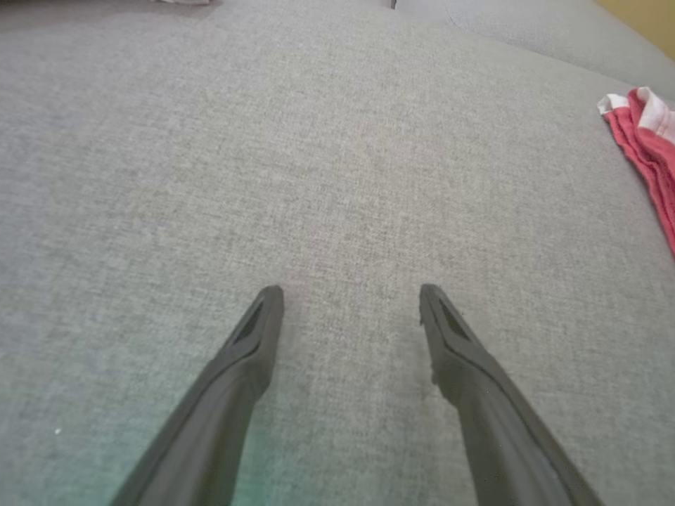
So is point (252, 313) further from the camera than 0.04 meters, would you say? Yes or no? Answer: yes
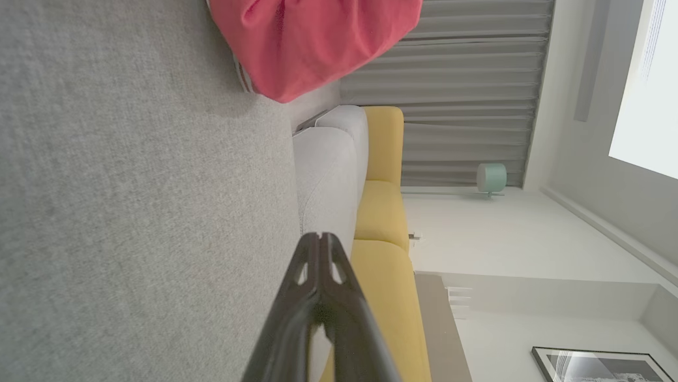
So is point (609, 51) further from the camera than 2 meters, would you say? Yes or no? Answer: yes
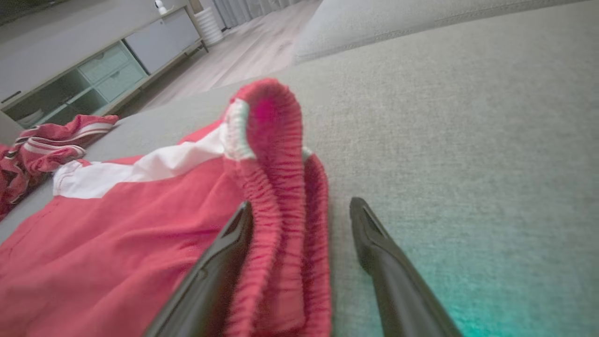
So is point (347, 172) further from the camera than 0.07 meters, would you say? Yes or no? Answer: yes
